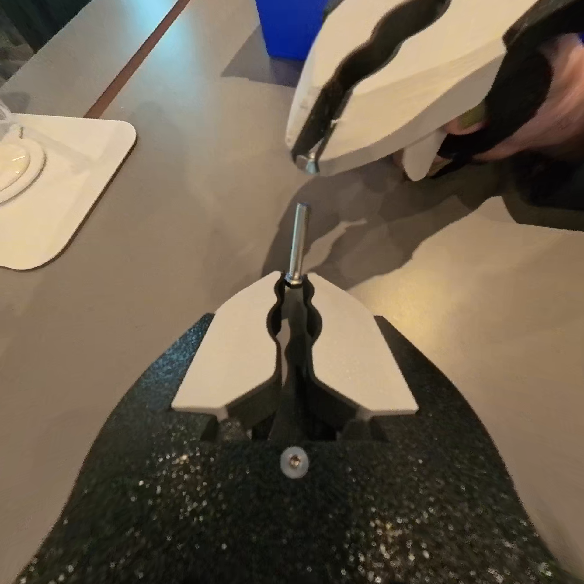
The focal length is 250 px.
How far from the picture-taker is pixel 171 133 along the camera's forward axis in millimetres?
236

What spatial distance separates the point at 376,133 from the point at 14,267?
0.268m

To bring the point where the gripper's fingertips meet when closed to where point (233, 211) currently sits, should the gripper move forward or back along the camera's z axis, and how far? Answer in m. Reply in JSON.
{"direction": "forward", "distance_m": 0.049}

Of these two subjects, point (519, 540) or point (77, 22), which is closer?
point (519, 540)

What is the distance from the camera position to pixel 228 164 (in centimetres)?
21.3

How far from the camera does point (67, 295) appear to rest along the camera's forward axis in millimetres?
179

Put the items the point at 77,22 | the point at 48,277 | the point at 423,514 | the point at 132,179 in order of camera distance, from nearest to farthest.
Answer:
the point at 423,514 → the point at 48,277 → the point at 132,179 → the point at 77,22

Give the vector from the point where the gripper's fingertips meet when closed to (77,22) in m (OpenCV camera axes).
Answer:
(-0.311, -0.381, 0.210)

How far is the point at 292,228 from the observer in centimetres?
18.1

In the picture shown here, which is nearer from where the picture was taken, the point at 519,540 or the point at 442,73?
the point at 519,540

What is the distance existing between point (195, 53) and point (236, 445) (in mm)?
404

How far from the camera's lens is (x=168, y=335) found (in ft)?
0.522

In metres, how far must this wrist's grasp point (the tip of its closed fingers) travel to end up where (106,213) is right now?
0.177

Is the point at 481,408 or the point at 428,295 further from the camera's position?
the point at 428,295

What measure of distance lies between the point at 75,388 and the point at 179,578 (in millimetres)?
166

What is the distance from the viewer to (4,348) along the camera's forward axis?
0.168 metres

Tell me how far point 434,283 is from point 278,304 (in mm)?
109

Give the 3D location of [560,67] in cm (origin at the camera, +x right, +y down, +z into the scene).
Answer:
(11.2, -9.3, 10.2)

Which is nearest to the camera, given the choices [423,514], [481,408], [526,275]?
[423,514]

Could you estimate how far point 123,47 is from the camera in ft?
1.021

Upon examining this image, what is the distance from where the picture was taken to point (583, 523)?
10.5 centimetres

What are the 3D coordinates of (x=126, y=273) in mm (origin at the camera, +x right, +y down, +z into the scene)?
(-122, -14, 181)

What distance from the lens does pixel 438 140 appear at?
10.3 centimetres

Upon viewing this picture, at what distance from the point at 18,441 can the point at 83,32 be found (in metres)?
0.504

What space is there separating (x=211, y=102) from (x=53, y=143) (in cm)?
16.2

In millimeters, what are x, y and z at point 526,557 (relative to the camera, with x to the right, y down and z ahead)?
(40, 45, 41)

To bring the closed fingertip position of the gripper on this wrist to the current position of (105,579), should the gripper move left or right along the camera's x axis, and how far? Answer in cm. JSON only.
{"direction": "left", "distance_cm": 2.8}
